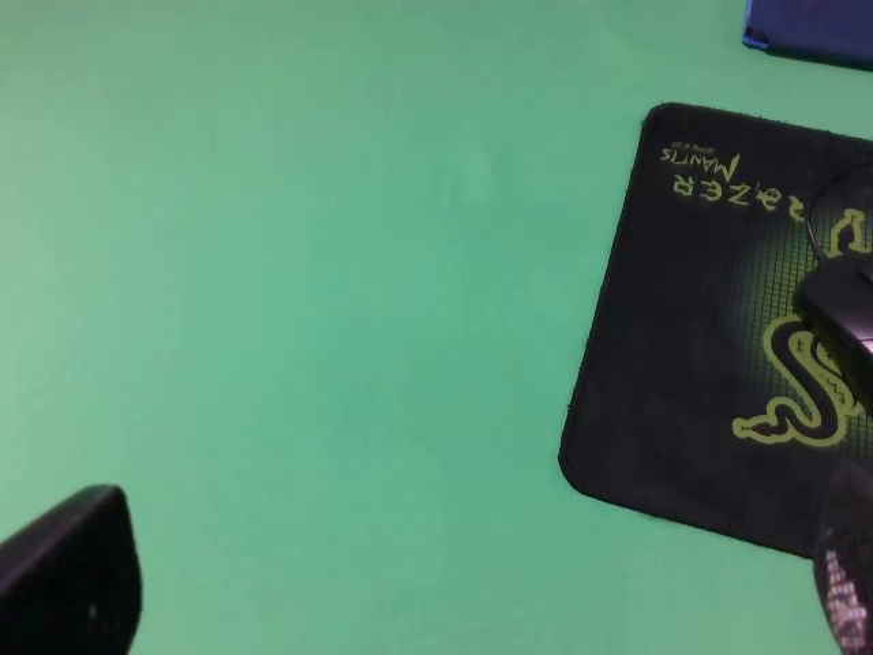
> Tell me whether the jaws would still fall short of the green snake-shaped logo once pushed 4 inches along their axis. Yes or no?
Yes.
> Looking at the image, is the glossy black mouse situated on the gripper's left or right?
Right.
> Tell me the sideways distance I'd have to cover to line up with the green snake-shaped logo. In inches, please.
Right 6.5 inches.
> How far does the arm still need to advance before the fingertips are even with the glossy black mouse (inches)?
Roughly 10.9 inches.
